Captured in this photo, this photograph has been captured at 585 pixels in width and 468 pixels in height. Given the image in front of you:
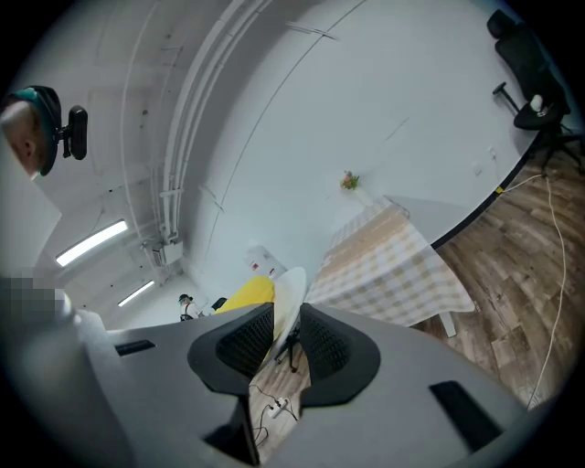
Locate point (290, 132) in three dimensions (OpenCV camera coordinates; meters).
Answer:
(0.007, -0.991, 1.165)

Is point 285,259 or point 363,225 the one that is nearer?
point 363,225

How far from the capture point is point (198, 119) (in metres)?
1.17

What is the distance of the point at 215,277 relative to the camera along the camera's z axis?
11.273 ft

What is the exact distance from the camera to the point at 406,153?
0.82 meters

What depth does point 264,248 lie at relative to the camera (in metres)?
2.02

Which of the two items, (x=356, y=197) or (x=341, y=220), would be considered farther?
(x=341, y=220)

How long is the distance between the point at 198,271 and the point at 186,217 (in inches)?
77.29

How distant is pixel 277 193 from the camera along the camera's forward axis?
4.999ft

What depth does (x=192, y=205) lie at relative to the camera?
97.88 inches

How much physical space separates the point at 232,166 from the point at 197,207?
1.37 m

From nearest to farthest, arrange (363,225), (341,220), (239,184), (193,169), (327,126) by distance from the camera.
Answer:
(363,225), (327,126), (341,220), (239,184), (193,169)

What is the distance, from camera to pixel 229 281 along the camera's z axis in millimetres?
3097

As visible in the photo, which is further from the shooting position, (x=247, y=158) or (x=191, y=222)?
(x=191, y=222)

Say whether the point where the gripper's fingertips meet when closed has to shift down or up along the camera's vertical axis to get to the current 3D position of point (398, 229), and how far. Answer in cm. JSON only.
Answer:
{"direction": "up", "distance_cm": 7.6}

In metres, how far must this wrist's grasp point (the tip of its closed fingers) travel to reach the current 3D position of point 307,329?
0.03

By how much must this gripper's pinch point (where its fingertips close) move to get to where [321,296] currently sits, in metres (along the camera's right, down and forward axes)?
(0.158, 0.238, 0.512)

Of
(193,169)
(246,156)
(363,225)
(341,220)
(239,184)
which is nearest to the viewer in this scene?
(363,225)

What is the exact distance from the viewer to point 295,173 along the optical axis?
1328 mm

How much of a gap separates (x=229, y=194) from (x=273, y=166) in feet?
2.79

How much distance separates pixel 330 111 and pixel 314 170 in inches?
21.56

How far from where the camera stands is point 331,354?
0.209 feet

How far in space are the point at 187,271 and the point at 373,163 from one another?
640.1cm

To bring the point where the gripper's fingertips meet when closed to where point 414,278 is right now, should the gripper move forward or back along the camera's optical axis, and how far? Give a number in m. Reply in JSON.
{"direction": "forward", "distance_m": 0.256}

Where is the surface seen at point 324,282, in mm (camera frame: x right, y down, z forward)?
(190, 255, 709)

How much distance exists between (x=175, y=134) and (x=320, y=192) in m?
1.82

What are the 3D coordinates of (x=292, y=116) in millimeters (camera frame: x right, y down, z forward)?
(33, -1125, 1077)
